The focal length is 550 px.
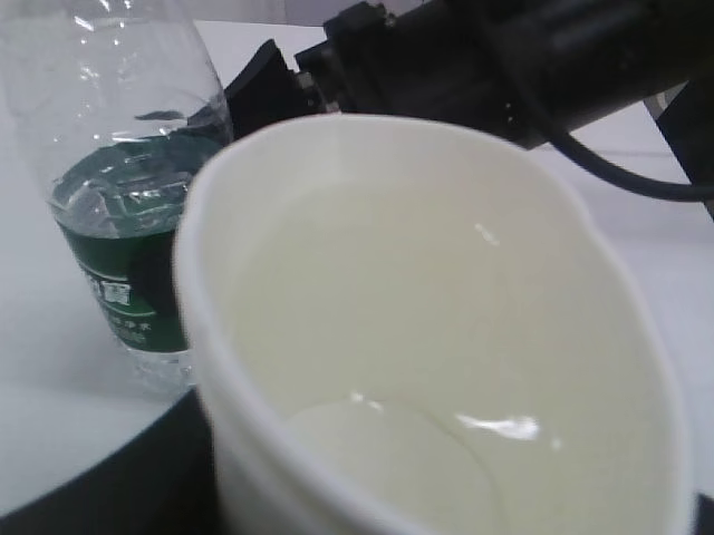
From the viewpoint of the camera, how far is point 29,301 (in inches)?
9.99

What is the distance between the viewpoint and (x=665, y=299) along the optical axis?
261mm

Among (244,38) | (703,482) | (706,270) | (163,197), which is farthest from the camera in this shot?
(244,38)

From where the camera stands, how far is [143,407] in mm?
214

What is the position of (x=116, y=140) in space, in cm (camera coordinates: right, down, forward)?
(-6.3, -2.8, 14.4)

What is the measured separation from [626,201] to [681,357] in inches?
4.42

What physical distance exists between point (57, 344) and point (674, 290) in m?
0.282

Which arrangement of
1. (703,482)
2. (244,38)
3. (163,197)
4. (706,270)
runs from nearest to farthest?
1. (163,197)
2. (703,482)
3. (706,270)
4. (244,38)

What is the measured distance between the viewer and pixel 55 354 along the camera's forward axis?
231mm

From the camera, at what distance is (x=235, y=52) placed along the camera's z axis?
0.476 m

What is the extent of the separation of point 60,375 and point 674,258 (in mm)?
292

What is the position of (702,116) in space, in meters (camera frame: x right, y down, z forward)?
(0.601, -0.232, 0.965)

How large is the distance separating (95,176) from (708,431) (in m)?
0.230

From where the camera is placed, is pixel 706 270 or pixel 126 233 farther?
pixel 706 270

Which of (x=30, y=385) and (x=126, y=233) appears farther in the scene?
(x=30, y=385)

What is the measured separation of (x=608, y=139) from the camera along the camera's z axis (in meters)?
0.373

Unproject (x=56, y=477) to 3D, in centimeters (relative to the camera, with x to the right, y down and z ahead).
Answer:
(-10.4, 7.9, 19.2)

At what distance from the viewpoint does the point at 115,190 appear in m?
0.147

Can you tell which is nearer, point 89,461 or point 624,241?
point 89,461

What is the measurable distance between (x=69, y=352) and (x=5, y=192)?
0.457ft

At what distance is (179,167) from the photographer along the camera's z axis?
150 millimetres

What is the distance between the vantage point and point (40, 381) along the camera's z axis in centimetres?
22.1

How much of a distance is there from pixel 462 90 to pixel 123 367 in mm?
172
